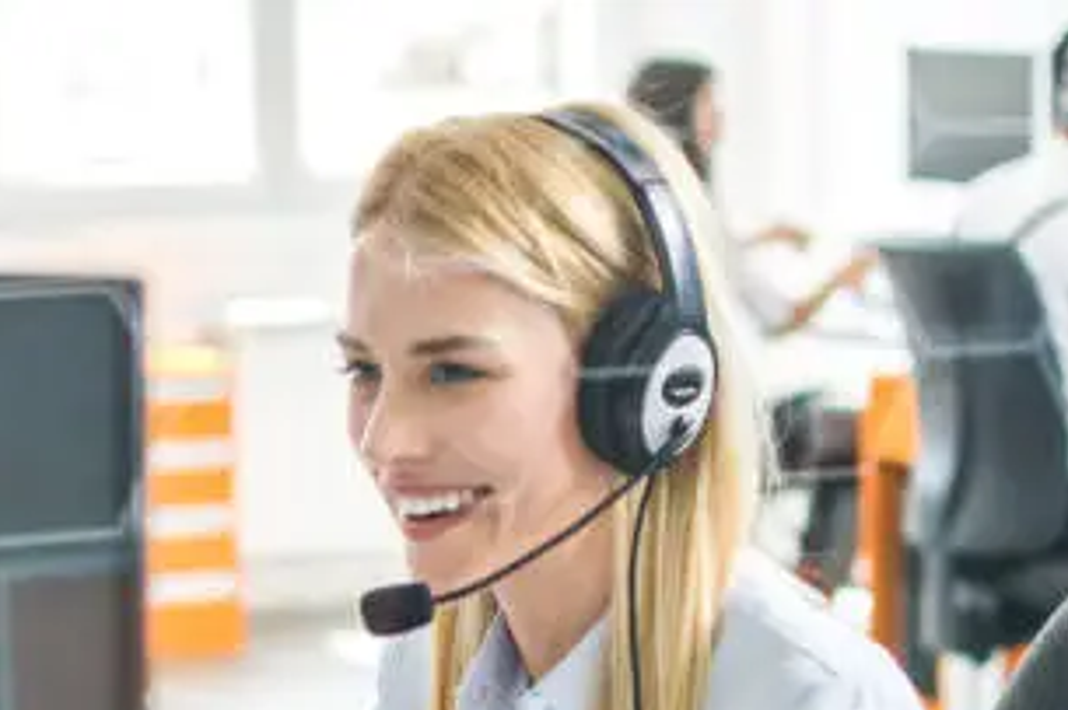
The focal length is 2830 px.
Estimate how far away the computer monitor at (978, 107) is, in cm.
354.7
